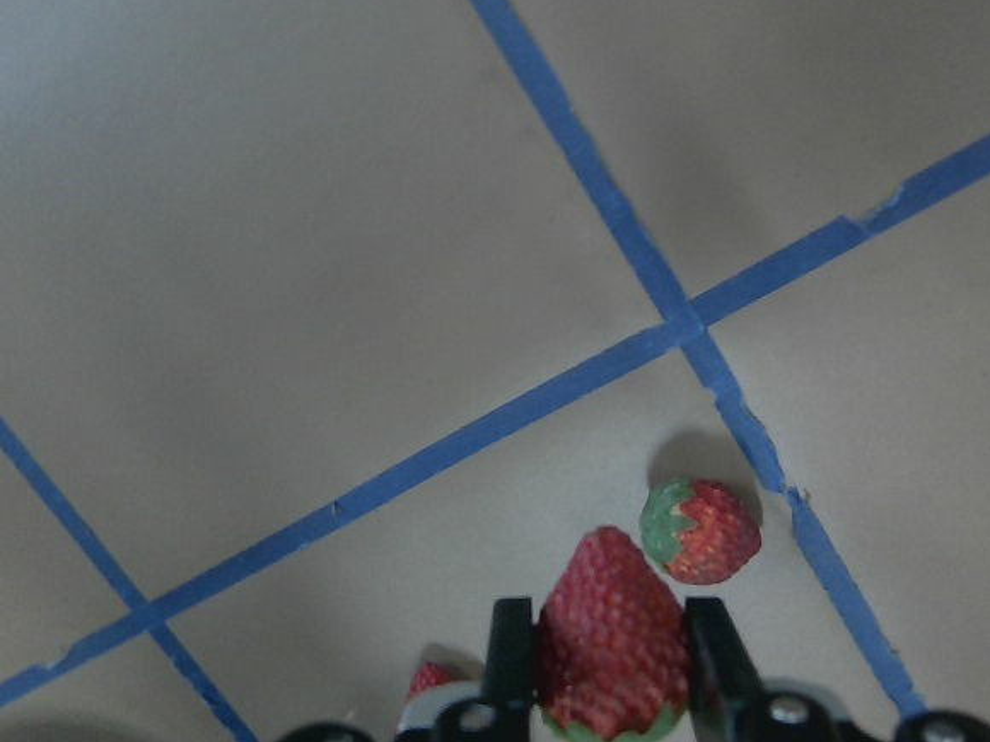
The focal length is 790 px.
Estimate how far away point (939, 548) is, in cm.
24.4
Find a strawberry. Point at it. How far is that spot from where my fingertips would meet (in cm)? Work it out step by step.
Where the fingertips would meet: pixel (608, 648), depth ≈ 16.0 cm
Strawberry: pixel (611, 637), depth ≈ 13.7 cm
Forward = object depth - fingertip depth = 13.7 - 16.0 = -2.3 cm
Right of the fingertips ≈ -0.1 cm
Down from the fingertips ≈ -1.0 cm
Straight-line distance = sqrt(forward^2 + right^2 + down^2) = sqrt((-2.3)^2 + (-0.1)^2 + (-1.0)^2) = 2.5 cm
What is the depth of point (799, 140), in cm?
21.5
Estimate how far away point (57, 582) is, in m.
0.308
